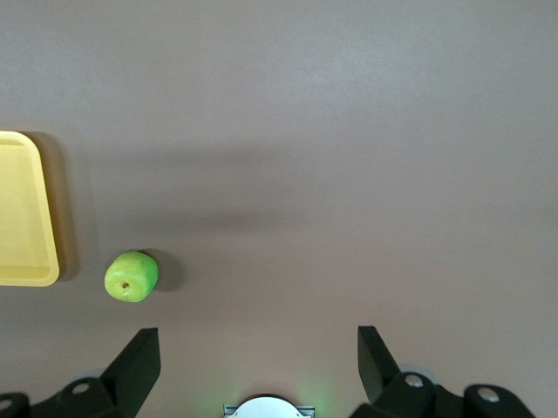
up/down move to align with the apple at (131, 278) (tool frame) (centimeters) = 9 down
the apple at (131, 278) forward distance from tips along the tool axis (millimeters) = 358
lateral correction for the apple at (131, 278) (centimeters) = 22 to the left
